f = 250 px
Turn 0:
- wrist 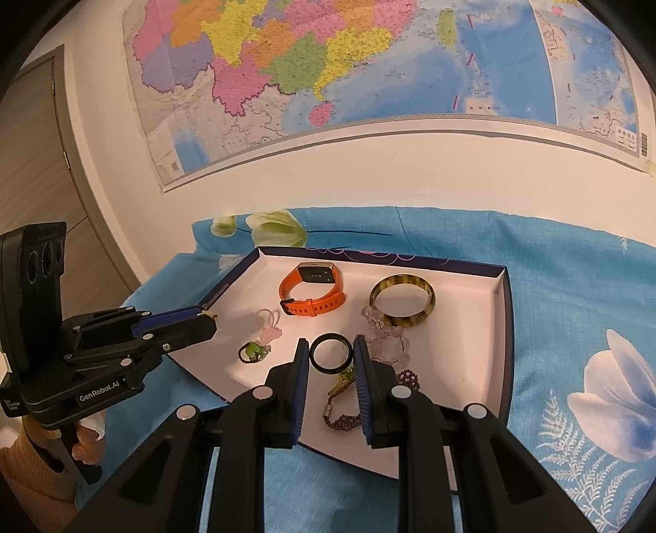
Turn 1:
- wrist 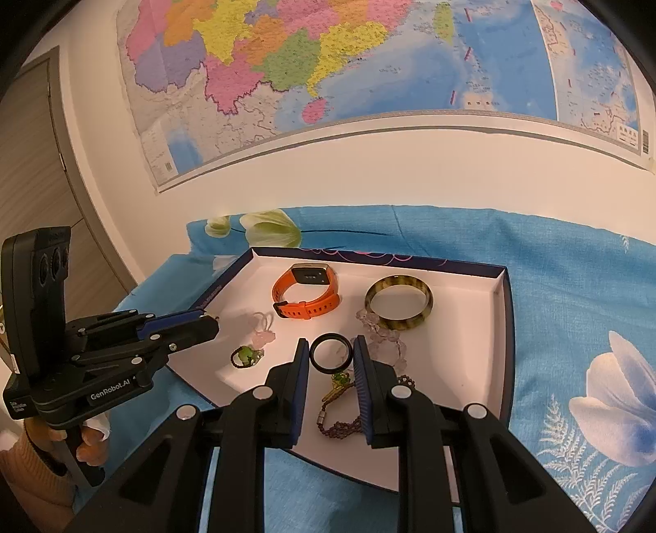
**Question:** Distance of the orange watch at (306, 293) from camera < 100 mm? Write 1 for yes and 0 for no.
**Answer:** 0

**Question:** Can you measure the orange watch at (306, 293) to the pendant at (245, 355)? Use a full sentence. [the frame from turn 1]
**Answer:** The vector from the orange watch at (306, 293) to the pendant at (245, 355) has a length of 92 mm.

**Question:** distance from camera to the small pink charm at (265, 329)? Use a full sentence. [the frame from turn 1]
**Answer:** The picture puts the small pink charm at (265, 329) at a depth of 235 mm.

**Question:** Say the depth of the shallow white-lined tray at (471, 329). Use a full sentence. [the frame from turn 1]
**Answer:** The distance between the lens and the shallow white-lined tray at (471, 329) is 179 mm.

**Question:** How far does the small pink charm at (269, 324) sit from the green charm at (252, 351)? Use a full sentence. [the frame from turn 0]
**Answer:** The green charm at (252, 351) and the small pink charm at (269, 324) sit about 40 mm from each other.

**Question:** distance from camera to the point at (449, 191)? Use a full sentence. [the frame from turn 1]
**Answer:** In camera coordinates, the point at (449, 191) has a depth of 246 mm.

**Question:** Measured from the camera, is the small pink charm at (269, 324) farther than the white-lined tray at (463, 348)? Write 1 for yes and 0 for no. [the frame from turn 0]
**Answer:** 1

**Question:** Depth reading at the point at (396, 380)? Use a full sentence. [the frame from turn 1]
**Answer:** In camera coordinates, the point at (396, 380) has a depth of 88 mm.

